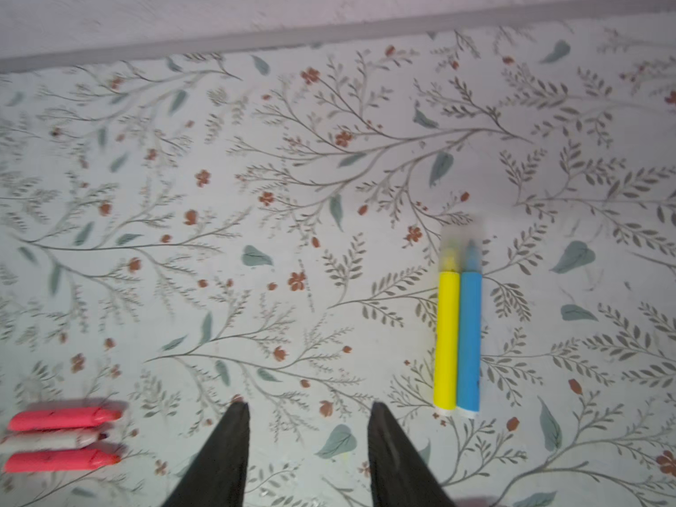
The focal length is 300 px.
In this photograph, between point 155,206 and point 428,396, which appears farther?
point 155,206

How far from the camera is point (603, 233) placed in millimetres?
248

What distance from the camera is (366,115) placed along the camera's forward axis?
285 mm

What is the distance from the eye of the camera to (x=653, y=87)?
26.2 centimetres

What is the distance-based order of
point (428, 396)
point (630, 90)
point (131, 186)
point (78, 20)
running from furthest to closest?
point (78, 20) > point (131, 186) > point (630, 90) > point (428, 396)

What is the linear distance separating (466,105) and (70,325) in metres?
0.43

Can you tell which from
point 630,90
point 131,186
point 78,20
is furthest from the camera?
point 78,20

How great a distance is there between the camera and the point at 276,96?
300 millimetres

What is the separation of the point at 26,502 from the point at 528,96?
1.883 ft

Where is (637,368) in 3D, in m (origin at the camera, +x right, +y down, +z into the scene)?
(0.206, 0.075, 0.231)

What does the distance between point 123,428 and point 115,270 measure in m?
0.14

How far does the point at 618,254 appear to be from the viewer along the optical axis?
24.4cm

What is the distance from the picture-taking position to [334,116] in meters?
0.29

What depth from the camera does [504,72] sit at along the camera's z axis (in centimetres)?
27.8

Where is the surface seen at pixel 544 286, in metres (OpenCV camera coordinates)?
(0.156, 0.024, 0.246)

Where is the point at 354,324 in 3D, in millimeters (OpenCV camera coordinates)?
(12, 56, 255)

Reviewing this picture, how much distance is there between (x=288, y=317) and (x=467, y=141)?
0.21 meters

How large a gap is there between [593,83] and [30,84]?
619mm

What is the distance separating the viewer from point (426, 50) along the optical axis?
290 mm

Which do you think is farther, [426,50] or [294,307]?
[426,50]

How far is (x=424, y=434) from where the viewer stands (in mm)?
237

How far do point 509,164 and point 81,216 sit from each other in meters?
0.43

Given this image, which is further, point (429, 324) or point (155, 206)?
point (155, 206)
